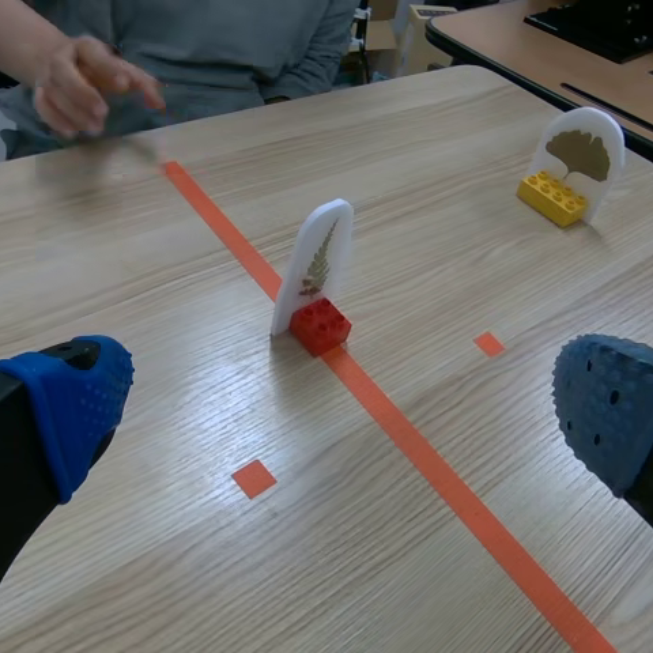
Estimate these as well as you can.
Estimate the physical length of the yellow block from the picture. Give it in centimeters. 6.7 cm.
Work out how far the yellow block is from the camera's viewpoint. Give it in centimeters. 52.4 cm.
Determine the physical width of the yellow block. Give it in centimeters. 3.8 cm.
